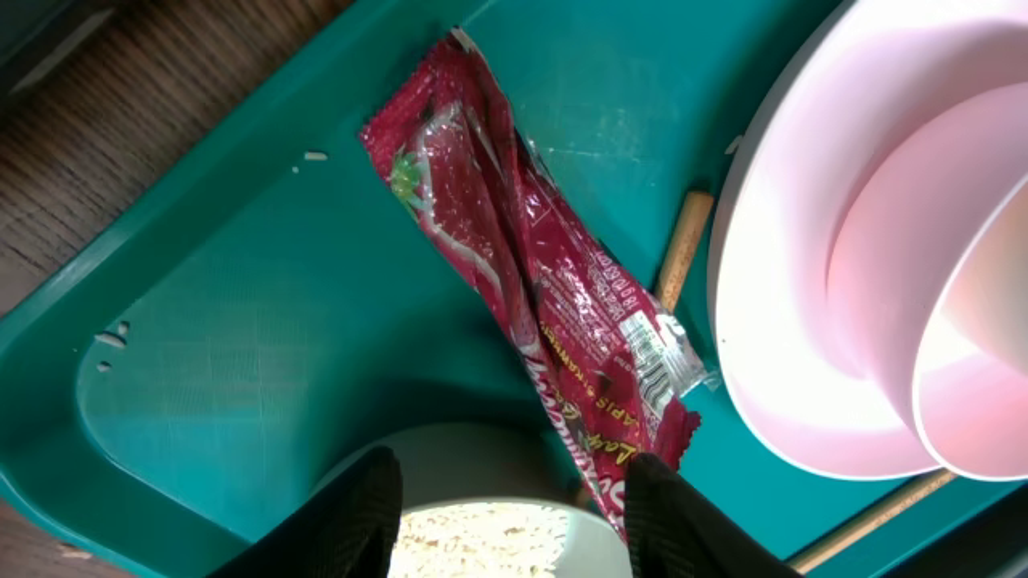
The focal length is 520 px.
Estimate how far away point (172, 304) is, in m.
0.14
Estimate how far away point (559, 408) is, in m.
0.12
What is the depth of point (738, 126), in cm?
14.9
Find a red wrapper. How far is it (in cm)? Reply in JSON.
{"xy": [612, 363], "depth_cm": 14.7}
